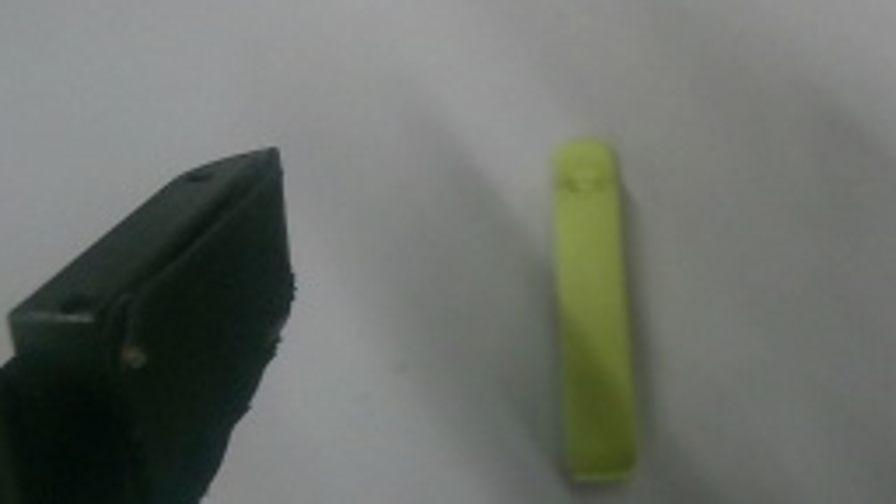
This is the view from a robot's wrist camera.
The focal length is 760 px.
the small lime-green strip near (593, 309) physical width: 1.5 centimetres
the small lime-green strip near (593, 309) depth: 14.8 centimetres
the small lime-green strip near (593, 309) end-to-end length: 6.7 centimetres
